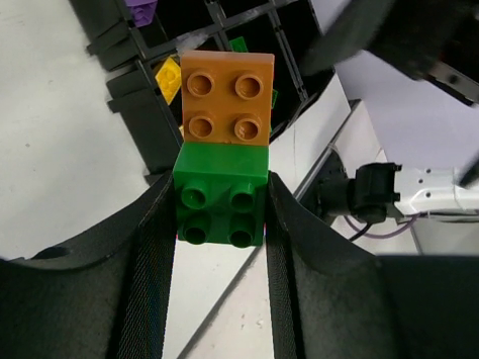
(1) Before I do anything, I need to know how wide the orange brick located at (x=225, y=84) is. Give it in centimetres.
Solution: Roughly 3.0 centimeters.
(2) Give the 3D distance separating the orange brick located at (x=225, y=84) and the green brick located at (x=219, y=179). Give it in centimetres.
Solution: Just about 3.2 centimeters.
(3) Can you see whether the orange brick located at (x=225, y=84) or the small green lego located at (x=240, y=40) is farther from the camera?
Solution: My answer is the small green lego.
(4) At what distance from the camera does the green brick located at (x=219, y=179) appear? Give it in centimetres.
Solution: 12.8 centimeters from the camera.
